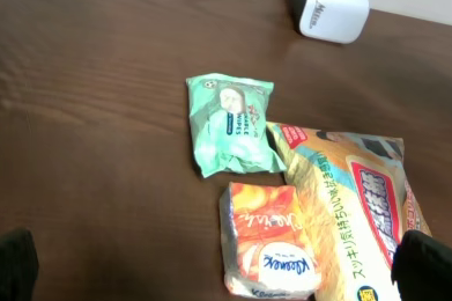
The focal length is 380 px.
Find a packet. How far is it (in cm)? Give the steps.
Pixel: (273, 272)
Opposite edges: (267, 186), (272, 297)
Apparent span = √((272 − 267)² + (297 − 186)²) = 111 px
Actual span ≈ 7.2 cm
Depth = focal length × actual span ÷ apparent span = 380 × 7.2 ÷ 111 = 24.6 cm
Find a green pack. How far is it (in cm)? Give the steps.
Pixel: (229, 100)
Opposite edges: (191, 129), (265, 120)
Apparent span = √((265 − 191)² + (129 − 120)²) = 75 px
Actual span ≈ 6.2 cm
Depth = focal length × actual span ÷ apparent span = 380 × 6.2 ÷ 75 = 31.4 cm
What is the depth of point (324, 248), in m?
0.23
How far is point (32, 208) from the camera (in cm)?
24.2
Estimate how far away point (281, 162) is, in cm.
29.8
